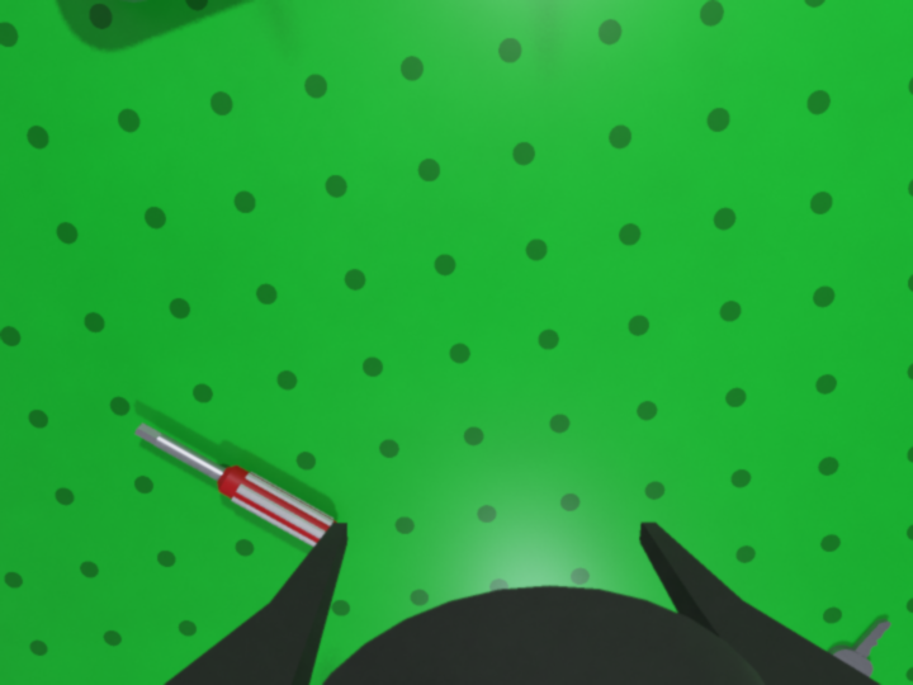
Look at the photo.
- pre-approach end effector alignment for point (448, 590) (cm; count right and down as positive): (-1, 10)
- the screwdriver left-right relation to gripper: left
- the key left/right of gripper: right
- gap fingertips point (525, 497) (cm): 13
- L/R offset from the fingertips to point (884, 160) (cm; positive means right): 17
